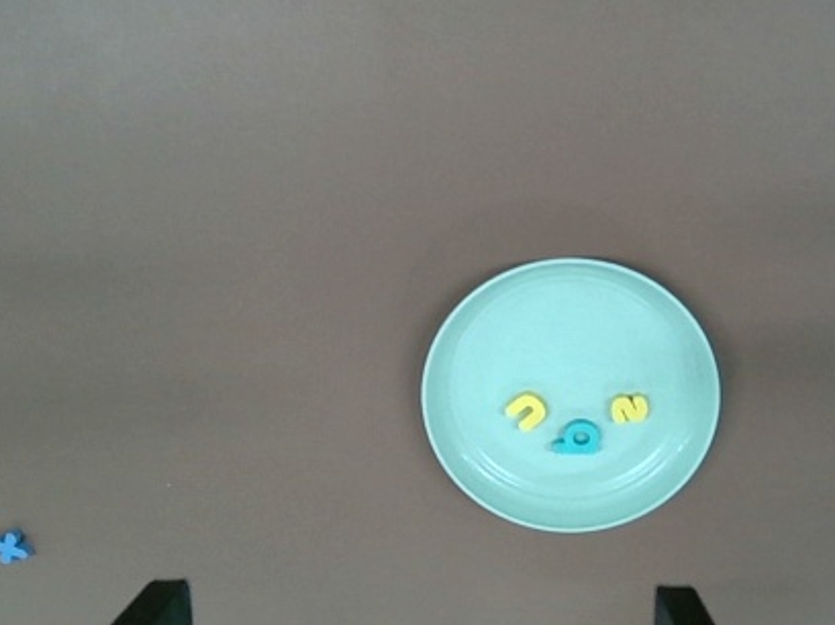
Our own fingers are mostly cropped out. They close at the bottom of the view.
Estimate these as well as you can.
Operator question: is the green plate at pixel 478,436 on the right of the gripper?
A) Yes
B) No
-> A
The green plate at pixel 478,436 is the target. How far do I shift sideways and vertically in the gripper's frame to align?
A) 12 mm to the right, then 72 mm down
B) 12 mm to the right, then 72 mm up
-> A
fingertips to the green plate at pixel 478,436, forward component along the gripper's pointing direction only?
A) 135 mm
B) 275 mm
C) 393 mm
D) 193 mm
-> C
